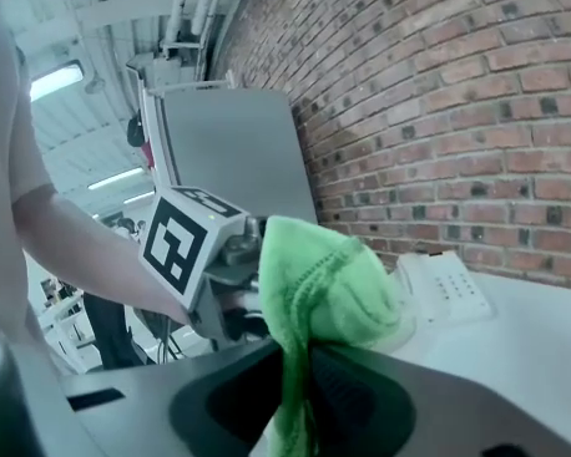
- Give me the depth of the cloth. In centimetres, please. Just the number.
= 10.2
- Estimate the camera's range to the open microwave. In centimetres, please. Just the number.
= not in frame
